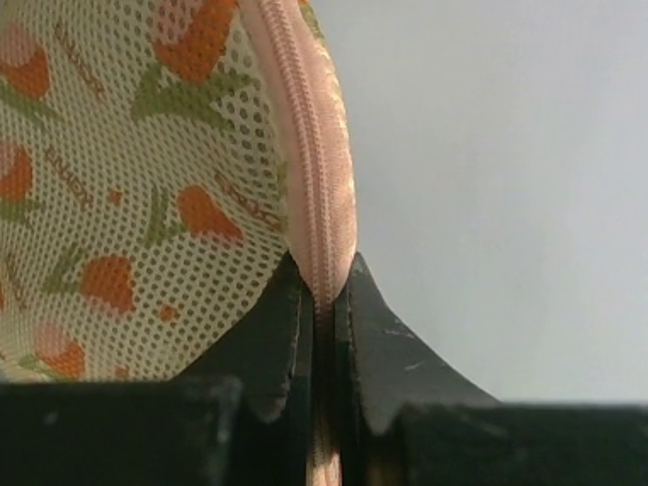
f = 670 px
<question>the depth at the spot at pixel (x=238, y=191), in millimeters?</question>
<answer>135</answer>
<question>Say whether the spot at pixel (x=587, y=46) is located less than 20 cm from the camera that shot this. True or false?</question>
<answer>False.</answer>
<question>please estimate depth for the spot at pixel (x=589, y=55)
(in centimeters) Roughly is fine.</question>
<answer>54</answer>
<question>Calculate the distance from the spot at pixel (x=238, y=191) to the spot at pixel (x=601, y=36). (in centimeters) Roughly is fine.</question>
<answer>49</answer>
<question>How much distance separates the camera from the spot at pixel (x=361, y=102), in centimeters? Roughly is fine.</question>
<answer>65</answer>
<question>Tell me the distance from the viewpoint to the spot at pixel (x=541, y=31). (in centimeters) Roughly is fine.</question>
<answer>55</answer>
